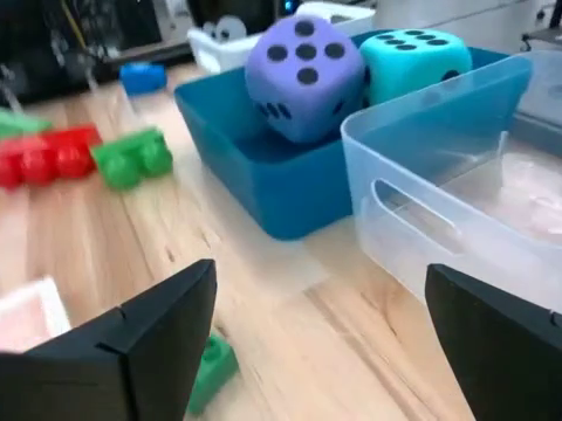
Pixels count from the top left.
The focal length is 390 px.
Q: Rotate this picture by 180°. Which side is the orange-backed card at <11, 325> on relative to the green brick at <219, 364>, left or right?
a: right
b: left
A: a
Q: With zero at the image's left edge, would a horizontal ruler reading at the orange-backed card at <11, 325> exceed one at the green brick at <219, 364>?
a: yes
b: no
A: b
